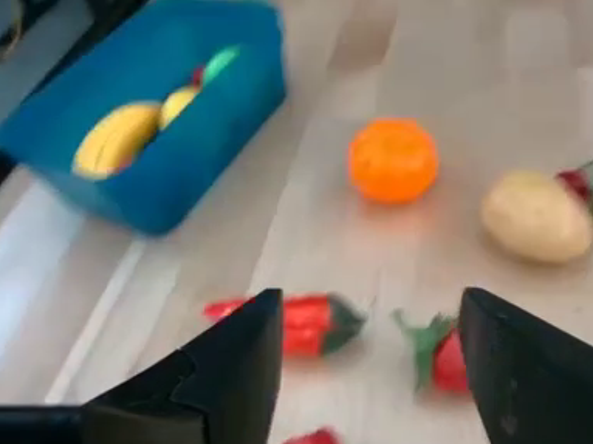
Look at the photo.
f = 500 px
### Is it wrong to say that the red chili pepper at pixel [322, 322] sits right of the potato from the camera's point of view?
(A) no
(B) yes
(B) yes

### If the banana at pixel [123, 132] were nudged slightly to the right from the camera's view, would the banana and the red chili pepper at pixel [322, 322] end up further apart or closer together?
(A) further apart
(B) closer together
(B) closer together

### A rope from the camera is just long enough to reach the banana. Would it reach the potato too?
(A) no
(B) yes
(B) yes

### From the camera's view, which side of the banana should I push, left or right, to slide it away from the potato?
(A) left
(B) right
(B) right

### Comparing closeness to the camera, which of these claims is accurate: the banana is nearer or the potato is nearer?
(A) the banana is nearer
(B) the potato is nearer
(B) the potato is nearer

